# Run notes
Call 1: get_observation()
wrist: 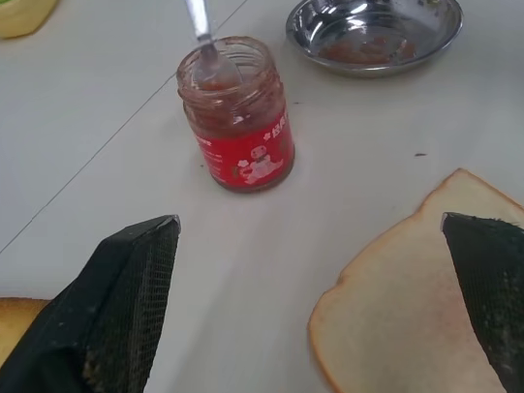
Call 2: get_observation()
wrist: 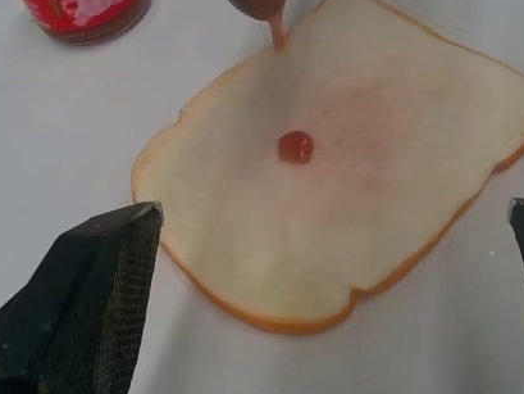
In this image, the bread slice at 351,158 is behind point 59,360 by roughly 10.8 centimeters.
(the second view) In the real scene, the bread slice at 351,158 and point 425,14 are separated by 9.3 centimeters, point to point.
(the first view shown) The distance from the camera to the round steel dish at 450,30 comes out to 28.9 centimeters.
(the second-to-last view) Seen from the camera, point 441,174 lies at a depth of 22.8 centimeters.
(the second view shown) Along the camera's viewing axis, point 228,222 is 16.8 centimeters out.
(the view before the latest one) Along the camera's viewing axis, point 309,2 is 33.8 centimeters out.
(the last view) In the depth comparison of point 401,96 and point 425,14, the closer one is point 401,96.
